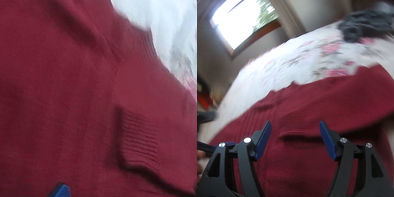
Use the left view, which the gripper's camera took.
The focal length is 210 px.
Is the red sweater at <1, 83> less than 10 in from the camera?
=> Yes
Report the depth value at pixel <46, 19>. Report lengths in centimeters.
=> 21.1
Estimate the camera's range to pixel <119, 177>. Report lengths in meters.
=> 0.220
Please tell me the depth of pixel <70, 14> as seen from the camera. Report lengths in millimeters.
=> 232
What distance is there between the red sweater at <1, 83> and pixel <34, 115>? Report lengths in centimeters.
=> 4.2
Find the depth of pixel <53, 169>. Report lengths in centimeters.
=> 17.8
